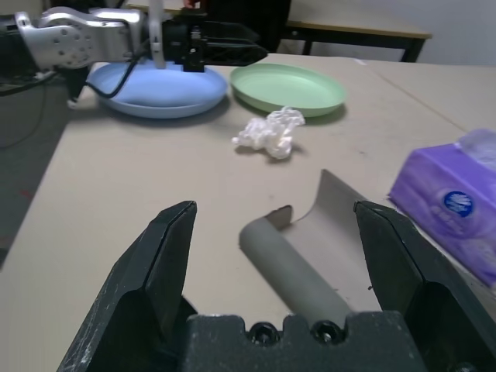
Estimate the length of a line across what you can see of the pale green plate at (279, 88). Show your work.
True size ≈ 18.4 cm
Edges: (231, 82), (344, 97)
Size in the image = sqrt((344 - 231)^2 + (97 - 82)^2) = 114 px
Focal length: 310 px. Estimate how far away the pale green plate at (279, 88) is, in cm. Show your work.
Depth = focal length * true size / size in the image = 310 * 18.4 / 114 = 50.0 cm
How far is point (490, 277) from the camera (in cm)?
23.8
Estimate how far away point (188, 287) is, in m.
0.210
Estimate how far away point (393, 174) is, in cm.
36.3
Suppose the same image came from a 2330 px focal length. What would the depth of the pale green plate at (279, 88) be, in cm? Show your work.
Depth = focal length * true size / size in the image = 2330 * 18.4 / 114 = 376.1 cm
